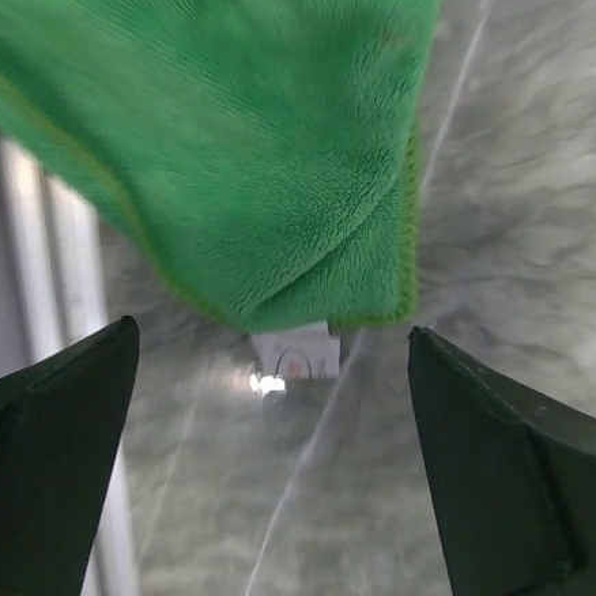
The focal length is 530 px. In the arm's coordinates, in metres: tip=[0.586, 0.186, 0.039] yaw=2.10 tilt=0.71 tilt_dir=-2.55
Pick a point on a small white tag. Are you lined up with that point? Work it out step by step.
Small white tag: at (300, 354)
Going straight down, the gripper lands at: (275, 327)
Offset right in the image ≈ 0.006 m
Offset up in the image ≈ -0.011 m
Image right, in the arm's axes = (cos(yaw), sin(yaw)) = (cos(2.10), sin(2.10)) = (-0.505, 0.863)
Image up, in the arm's axes = (-sin(yaw), cos(yaw)) = (-0.863, -0.505)
Move = offset right × image right + offset up × image up = 0.006 × (-0.505, 0.863) + (-0.011) × (-0.863, -0.505) = (0.006, 0.011) m
Goal = tip + move = (0.586, 0.186) + (0.006, 0.011) = (0.592, 0.197) m
Distance to move = √(0.006² + 0.011²) = 0.013 m
Lined up (within 0.02 m)? 0.013 < 0.02, so yes
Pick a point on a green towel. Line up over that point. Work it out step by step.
Green towel: at (218, 91)
Going straight down, the gripper lands at: (275, 327)
Offset right in the image ≈ -0.012 m
Offset up in the image ≈ 0.064 m
Image right, in the arm's axes = (cos(yaw), sin(yaw)) = (cos(2.10), sin(2.10)) = (-0.505, 0.863)
Image up, in the arm's axes = (-sin(yaw), cos(yaw)) = (-0.863, -0.505)
Move = offset right × image right + offset up × image up = -0.012 × (-0.505, 0.863) + 0.064 × (-0.863, -0.505) = (-0.049, -0.043) m
Goal = tip + move = (0.586, 0.186) + (-0.049, -0.043) = (0.537, 0.143) m
Distance to move = √((-0.049)² + (-0.043)²) = 0.065 m
Lined up before moving (within 0.02 m)? 0.065 ≥ 0.02, so no
